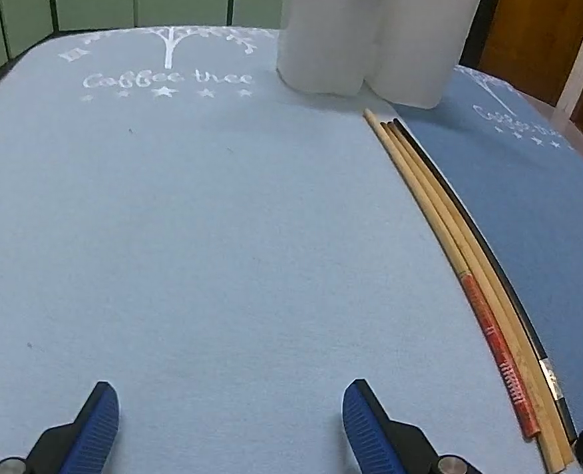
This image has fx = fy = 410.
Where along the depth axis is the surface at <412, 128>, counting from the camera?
Measured from the camera, the surface at <412, 128> is 29.3 centimetres away.
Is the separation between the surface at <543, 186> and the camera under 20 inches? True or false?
true
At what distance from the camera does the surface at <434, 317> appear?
The surface at <434, 317> is at a depth of 16.8 centimetres.
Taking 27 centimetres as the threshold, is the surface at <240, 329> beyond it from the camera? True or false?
false
